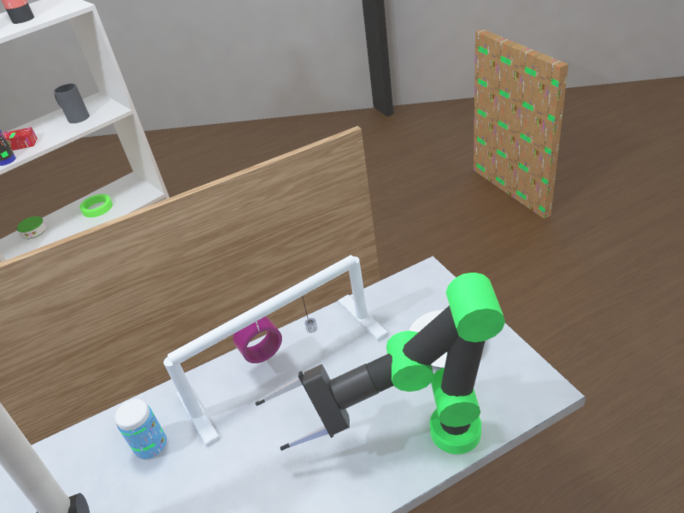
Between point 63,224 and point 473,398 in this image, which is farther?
point 63,224

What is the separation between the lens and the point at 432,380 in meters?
1.040

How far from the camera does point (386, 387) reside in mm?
1053

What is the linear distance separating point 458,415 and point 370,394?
0.156 meters

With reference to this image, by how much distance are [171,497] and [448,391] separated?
1.815ft

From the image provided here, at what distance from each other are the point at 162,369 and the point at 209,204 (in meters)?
0.551

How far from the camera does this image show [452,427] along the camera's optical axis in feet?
3.559

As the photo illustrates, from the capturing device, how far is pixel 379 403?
1.215 metres

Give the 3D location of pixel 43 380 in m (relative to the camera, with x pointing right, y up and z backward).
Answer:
(-0.794, -0.331, -1.596)

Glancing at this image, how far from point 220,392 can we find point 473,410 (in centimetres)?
55.1

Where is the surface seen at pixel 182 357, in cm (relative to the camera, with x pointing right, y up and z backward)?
(-30.0, -19.1, -113.1)

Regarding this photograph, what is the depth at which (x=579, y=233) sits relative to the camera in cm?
260.6

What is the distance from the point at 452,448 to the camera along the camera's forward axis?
3.589ft

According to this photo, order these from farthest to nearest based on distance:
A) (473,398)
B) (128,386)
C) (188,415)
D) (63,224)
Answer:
(63,224), (128,386), (188,415), (473,398)

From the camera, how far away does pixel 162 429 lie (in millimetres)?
1205

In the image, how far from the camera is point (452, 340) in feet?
3.124

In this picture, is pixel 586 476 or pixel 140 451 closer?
pixel 140 451

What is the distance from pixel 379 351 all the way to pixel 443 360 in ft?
0.468

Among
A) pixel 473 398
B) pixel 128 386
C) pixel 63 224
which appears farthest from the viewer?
pixel 63 224

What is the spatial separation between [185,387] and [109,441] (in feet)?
0.723

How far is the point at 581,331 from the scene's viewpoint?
86.69 inches

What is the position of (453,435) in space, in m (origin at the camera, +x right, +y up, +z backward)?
(0.204, -0.328, -1.099)
